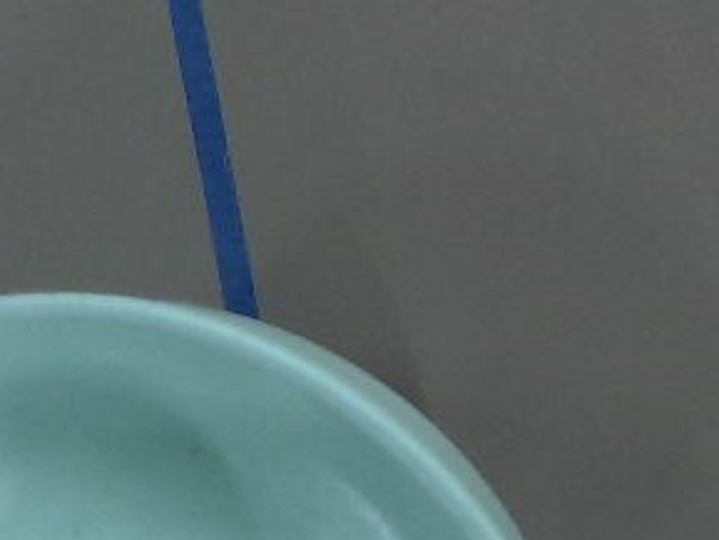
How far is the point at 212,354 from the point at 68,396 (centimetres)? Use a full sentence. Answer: The distance separating the point at 212,354 and the point at 68,396 is roughly 2.7 centimeters.
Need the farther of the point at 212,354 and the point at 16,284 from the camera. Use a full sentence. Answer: Between the point at 212,354 and the point at 16,284, the greater distance from the camera belongs to the point at 16,284.
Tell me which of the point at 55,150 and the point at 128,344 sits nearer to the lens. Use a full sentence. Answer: Looking at the point at 55,150 and the point at 128,344, the camera sits closer to the point at 128,344.
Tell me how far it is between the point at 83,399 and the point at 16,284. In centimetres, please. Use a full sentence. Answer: The real-world distance between the point at 83,399 and the point at 16,284 is approximately 16.5 centimeters.
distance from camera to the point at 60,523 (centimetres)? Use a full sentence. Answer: The distance between the lens and the point at 60,523 is 21.3 centimeters.
